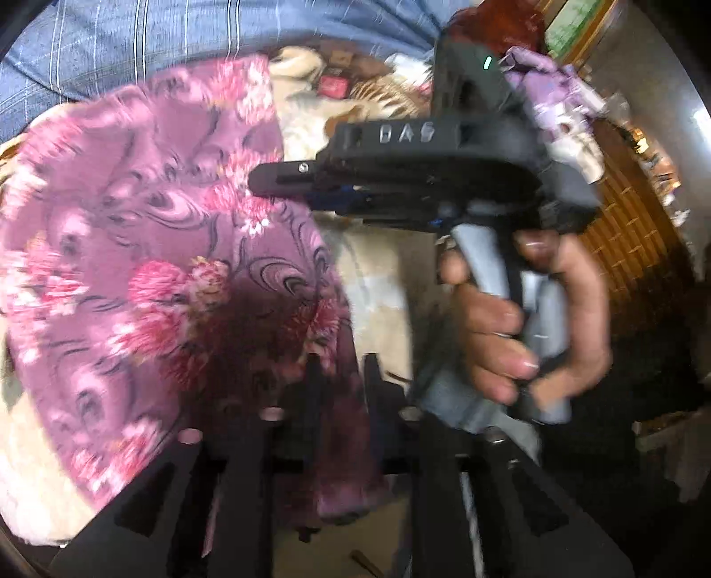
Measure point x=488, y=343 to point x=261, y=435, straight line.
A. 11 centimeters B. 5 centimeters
A.
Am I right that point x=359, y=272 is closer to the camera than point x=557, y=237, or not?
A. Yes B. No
B.
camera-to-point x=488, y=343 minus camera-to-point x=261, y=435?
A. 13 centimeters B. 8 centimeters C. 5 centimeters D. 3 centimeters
C.
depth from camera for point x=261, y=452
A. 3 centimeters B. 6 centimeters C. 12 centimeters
B.
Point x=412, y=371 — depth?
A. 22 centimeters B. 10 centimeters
A.
